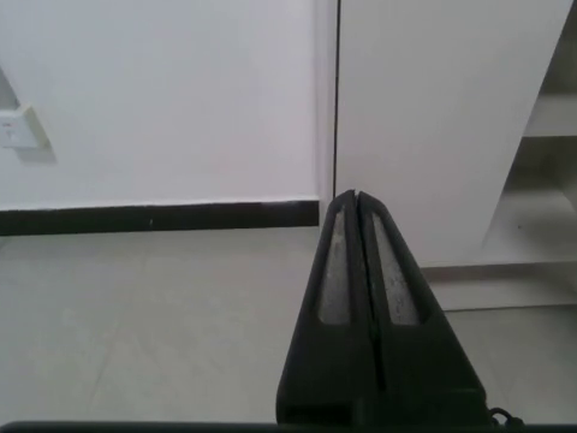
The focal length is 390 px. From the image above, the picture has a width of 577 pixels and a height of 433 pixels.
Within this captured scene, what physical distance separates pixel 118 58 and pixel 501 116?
67.5cm

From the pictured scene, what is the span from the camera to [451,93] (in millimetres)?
487

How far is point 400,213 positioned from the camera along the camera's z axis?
61.0 cm

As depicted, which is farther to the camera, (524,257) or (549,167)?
(549,167)

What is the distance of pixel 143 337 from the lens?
0.779 metres

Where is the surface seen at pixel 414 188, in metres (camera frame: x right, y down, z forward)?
(0.190, -0.043, 0.580)

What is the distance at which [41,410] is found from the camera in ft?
2.233

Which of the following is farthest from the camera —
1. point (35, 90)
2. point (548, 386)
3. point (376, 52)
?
point (35, 90)

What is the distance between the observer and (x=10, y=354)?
30.34 inches

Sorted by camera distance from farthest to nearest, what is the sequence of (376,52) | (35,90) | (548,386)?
(35,90), (548,386), (376,52)

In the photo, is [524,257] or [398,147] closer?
[398,147]

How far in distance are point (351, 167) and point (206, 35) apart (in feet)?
1.291

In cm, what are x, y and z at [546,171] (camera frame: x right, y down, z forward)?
(59.5, -10.5, 84.8)

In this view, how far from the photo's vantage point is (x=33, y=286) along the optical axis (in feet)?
2.897

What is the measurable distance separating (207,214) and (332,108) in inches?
21.19

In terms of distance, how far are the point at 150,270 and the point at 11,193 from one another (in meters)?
0.367

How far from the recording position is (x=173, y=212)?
94.8 cm

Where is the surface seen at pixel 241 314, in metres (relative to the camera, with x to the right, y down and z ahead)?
(-0.098, 0.201, 0.805)

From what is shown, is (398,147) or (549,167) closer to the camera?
(398,147)

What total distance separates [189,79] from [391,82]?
446 mm

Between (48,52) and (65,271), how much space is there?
45.7 centimetres

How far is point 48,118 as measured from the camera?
82.5 cm

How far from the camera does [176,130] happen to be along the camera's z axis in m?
0.837
